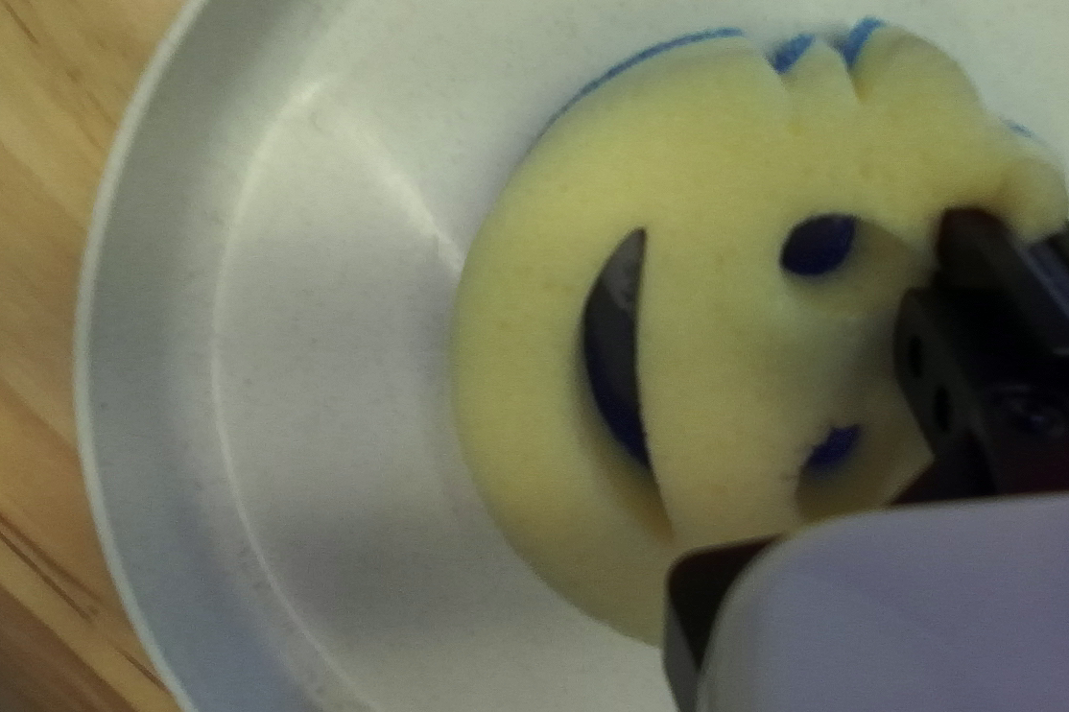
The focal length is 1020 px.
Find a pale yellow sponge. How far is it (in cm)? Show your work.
Location: (710, 148)
Opposite edges: (505, 532), (959, 68)
Size in the image = √((959 − 505)² + (532 − 68)²) = 649 px
Real size ≈ 10.4 cm
Distance from the camera = focal length × real size / size in the image = 1020 × 10.4 / 649 = 16.3 cm
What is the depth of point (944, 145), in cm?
14.8
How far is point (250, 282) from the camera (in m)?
0.192
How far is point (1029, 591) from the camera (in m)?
0.071
